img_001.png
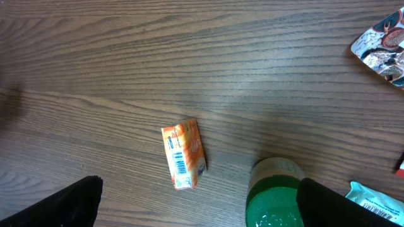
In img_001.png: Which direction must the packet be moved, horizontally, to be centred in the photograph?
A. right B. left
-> B
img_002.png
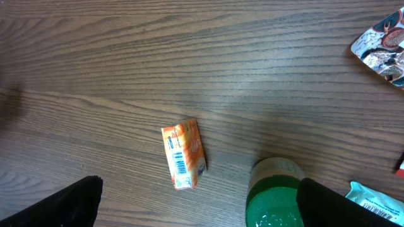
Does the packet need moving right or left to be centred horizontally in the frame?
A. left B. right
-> A
